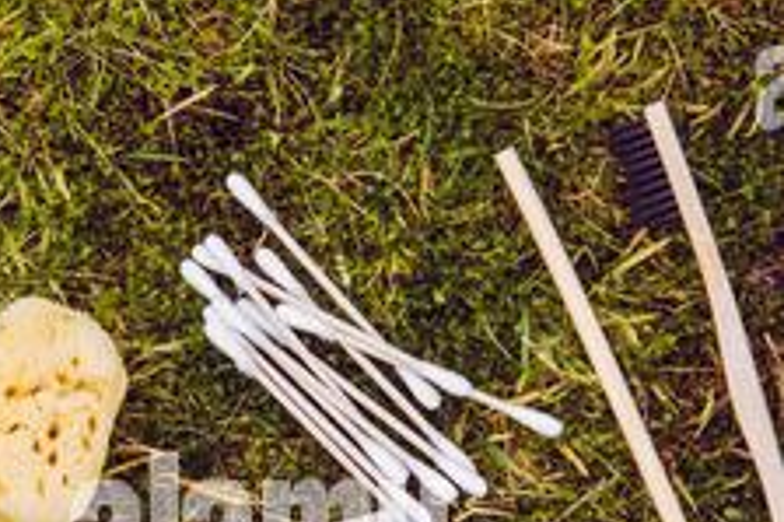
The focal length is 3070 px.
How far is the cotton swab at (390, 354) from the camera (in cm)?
75.6
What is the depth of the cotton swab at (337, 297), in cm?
75.9
